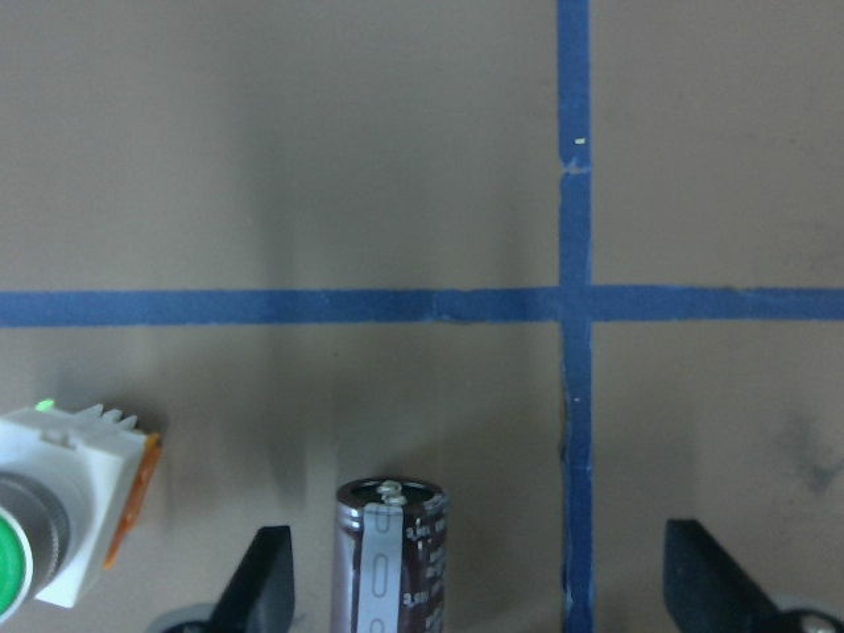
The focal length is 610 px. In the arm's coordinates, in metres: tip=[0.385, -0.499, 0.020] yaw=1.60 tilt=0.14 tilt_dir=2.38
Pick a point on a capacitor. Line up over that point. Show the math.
Capacitor: at (391, 553)
Spot straight below the gripper: (461, 513)
Gap right in the image ≈ -0.022 m
Gap up in the image ≈ 0.001 m
Image right, in the arm's axes = (cos(yaw), sin(yaw)) = (cos(1.60), sin(1.60)) = (-0.029, 1.000)
Image up, in the arm's axes = (-sin(yaw), cos(yaw)) = (-1.000, -0.029)
Move = gap right · image right + gap up · image up = -0.022 · (-0.029, 1.000) + 0.001 · (-1.000, -0.029) = (0.000, -0.022) m
Goal = tip + move = (0.385, -0.499) + (0.000, -0.022) = (0.385, -0.521) m
Length of the move = √(0.000² + (-0.022)²) = 0.022 m
Lined up to begin with (within 0.02 m)? 0.022 ≥ 0.02, so no
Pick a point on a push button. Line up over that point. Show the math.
Push button: at (65, 514)
Spot straight below the gripper: (461, 513)
Gap right in the image ≈ -0.089 m
Gap up in the image ≈ 0.019 m
Image right, in the arm's axes = (cos(yaw), sin(yaw)) = (cos(1.60), sin(1.60)) = (-0.029, 1.000)
Image up, in the arm's axes = (-sin(yaw), cos(yaw)) = (-1.000, -0.029)
Move = gap right · image right + gap up · image up = -0.089 · (-0.029, 1.000) + 0.019 · (-1.000, -0.029) = (-0.016, -0.090) m
Goal = tip + move = (0.385, -0.499) + (-0.016, -0.090) = (0.369, -0.589) m
Length of the move = √((-0.016)² + (-0.090)²) = 0.091 m
Lined up to begin with (within 0.02 m)? 0.091 ≥ 0.02, so no
